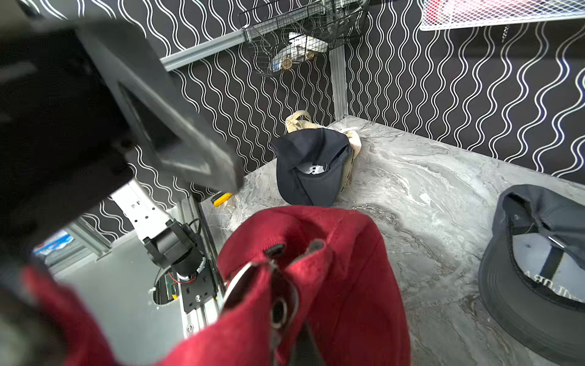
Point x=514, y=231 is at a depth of 37.5 centimeters.
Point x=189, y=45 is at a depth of 57.2 centimeters.
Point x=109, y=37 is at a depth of 8.0 centimeters.
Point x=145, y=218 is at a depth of 40.2 centimeters.
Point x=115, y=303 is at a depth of 49.6 centimeters.
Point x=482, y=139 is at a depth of 54.7 centimeters.
